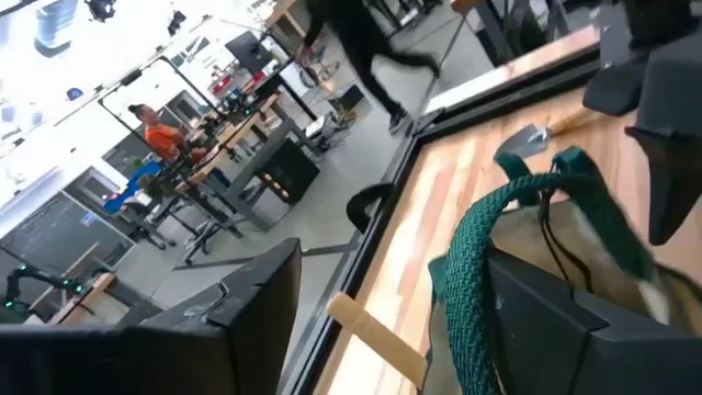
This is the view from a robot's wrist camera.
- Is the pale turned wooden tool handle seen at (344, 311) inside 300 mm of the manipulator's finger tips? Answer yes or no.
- Yes
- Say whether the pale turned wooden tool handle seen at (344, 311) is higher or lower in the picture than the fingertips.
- Lower
